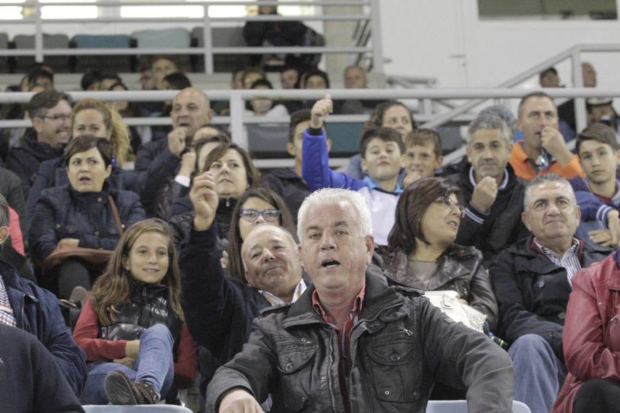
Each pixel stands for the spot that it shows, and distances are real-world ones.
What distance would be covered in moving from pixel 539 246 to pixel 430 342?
1916 mm

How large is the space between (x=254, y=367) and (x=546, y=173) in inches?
121

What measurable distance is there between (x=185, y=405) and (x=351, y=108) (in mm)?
4091

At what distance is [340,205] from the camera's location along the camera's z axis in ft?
11.0

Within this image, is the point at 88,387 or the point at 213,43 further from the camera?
the point at 213,43

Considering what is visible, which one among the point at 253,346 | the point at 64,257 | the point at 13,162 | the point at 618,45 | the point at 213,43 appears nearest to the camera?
the point at 253,346

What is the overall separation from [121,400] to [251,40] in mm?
6839

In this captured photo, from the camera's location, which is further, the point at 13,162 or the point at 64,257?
the point at 13,162

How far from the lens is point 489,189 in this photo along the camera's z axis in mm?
5381

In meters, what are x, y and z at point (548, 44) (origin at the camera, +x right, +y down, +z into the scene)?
(2.28, -1.54, 11.79)

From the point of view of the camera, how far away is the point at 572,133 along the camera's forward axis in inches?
329

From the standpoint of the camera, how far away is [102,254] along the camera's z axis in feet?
16.8

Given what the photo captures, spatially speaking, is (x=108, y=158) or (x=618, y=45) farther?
(x=618, y=45)

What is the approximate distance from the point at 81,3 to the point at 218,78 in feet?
4.07

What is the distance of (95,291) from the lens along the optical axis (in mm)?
4493

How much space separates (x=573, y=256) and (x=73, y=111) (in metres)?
2.55

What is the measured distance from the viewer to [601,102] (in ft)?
28.4

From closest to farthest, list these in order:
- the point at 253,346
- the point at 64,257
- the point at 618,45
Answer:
the point at 253,346, the point at 64,257, the point at 618,45

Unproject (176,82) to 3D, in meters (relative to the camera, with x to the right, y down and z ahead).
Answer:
(-0.88, -0.81, 8.07)

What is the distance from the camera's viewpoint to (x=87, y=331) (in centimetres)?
439

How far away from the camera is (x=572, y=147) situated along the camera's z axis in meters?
6.90

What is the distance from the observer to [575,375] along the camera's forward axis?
13.2ft

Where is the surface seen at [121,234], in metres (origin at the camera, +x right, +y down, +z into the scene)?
(-0.82, 0.12, 5.32)
